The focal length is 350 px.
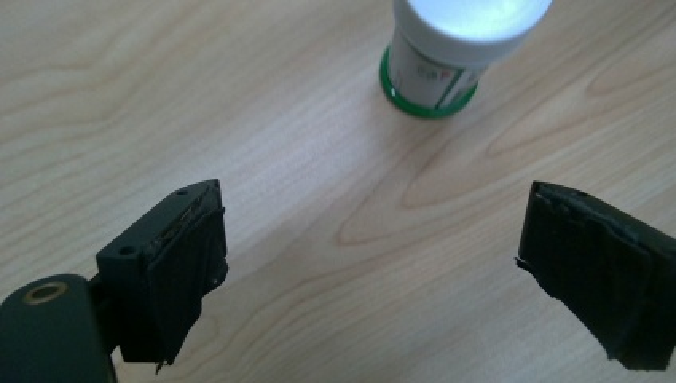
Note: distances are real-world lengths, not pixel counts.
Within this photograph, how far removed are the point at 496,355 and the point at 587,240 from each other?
0.065 metres

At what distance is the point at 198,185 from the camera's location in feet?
0.298

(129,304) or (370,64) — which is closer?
(129,304)

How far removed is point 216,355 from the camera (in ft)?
0.401

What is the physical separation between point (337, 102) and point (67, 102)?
0.364 ft

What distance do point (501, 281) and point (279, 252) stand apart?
0.267 feet

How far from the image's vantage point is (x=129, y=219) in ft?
0.432

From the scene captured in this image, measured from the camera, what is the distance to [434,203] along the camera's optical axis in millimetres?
130

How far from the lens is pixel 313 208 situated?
5.15 inches

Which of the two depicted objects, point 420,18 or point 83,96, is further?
point 83,96

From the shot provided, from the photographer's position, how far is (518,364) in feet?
0.392

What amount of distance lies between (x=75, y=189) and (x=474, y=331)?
160 millimetres

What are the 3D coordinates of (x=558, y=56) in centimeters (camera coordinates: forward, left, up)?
(14.0, -9.1, 5.5)

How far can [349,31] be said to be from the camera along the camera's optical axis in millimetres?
143

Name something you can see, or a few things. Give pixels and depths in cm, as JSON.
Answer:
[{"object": "jar", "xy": [447, 53], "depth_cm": 8.9}]

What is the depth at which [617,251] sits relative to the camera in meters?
0.068

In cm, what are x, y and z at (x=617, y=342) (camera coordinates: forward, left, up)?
(6.9, -5.6, -3.0)

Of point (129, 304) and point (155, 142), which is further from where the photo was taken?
point (155, 142)
